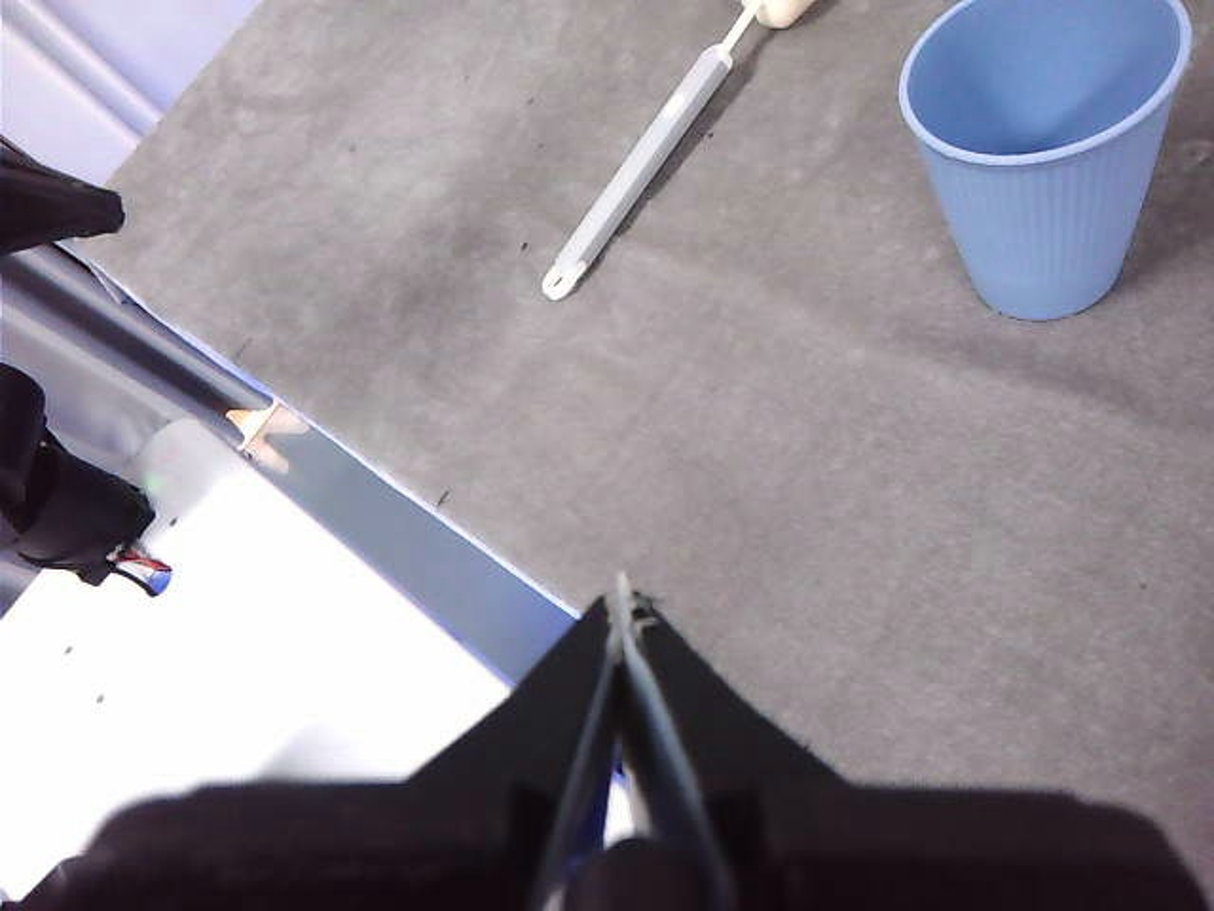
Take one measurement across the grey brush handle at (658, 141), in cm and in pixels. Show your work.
Real size ≈ 16.7 cm
Opposite edges: (549, 295), (724, 49)
Size in pixels = √((724 - 549)² + (295 - 49)²) = 302 px
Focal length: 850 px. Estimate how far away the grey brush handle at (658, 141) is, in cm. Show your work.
Depth = focal length · real size / size in pixels = 850 · 16.7 / 302 = 47.0 cm
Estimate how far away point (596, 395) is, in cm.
42.4
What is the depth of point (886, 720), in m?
0.306
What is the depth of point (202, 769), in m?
0.431
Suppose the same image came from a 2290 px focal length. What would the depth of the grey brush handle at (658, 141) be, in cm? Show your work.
Depth = focal length · real size / size in pixels = 2290 · 16.7 / 302 = 126.6 cm
